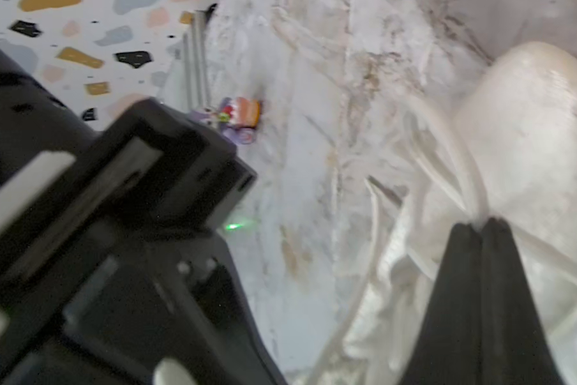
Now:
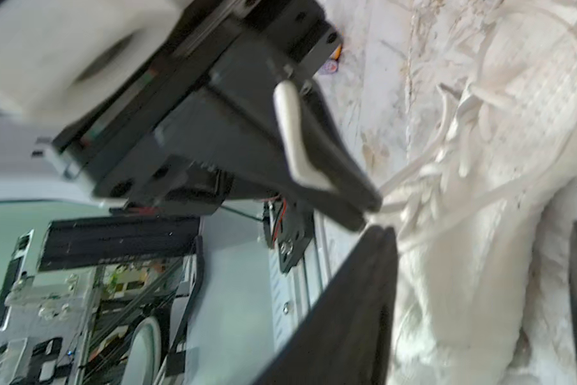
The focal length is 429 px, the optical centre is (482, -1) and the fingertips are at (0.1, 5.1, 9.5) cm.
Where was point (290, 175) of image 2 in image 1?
out of view
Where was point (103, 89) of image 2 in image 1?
out of view
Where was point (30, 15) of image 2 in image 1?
out of view
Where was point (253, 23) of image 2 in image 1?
[132, 215]
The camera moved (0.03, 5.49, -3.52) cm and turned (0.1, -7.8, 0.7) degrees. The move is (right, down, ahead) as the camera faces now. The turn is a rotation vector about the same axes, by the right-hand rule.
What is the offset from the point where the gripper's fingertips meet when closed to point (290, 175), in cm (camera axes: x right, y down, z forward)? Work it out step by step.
Match in image 1: out of view, so can't triangulate
Estimated depth ≈ 15.8 cm
Right of the camera ≈ -7.1 cm
Down from the camera ≈ 6.0 cm
From the fingertips = (right, down, depth) - fingertips = (-7.1, 6.0, 15.8) - (0.1, 5.1, 9.5) = (-7.2, 0.9, 6.3) cm
Would the fingertips close on that exact spot? no
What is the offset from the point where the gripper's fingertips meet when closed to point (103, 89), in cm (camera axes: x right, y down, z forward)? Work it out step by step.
Match in image 1: out of view, so can't triangulate
Estimated depth ≈ 11.1 cm
Right of the camera = (x - centre x) × depth / focal length = (103 - 482) × 11.1 / 429 = -9.8 cm
Down from the camera = (y - centre y) × depth / focal length = (89 - (-1)) × 11.1 / 429 = 2.3 cm
From the fingertips = (right, down, depth) - fingertips = (-9.8, 2.3, 11.1) - (0.1, 5.1, 9.5) = (-9.9, -2.8, 1.6) cm
Would the fingertips close on that exact spot? no
